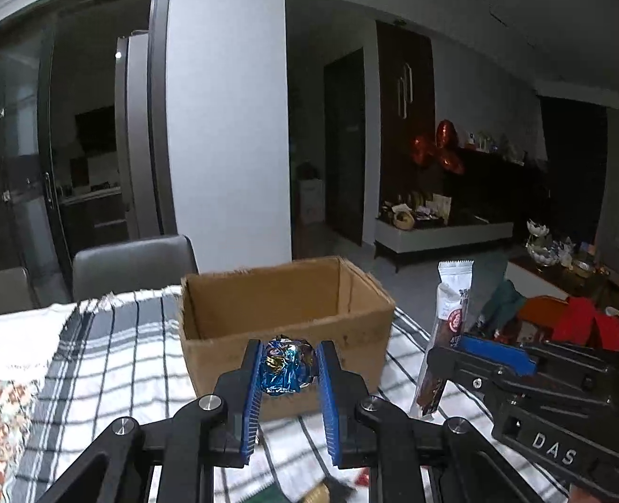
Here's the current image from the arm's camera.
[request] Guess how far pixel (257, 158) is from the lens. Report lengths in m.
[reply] approximately 1.372 metres
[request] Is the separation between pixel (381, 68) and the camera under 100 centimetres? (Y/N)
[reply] N
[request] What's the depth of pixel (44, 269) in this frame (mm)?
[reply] approximately 1170 millimetres
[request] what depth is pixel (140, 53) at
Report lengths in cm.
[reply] approximately 106.4 centimetres
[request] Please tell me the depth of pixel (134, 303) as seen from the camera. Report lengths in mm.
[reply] approximately 578 millimetres
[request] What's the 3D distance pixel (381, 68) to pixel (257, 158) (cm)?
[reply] approximately 169.1 centimetres
